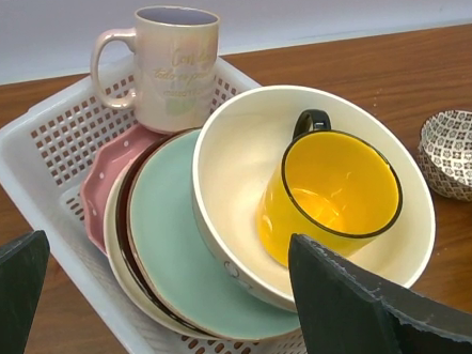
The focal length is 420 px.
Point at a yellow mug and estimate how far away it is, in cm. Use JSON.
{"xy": [333, 190], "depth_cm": 35.3}
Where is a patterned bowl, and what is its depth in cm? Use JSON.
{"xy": [471, 158], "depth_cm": 49.7}
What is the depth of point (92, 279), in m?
0.319
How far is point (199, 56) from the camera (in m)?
0.405
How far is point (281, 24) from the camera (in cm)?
65.5
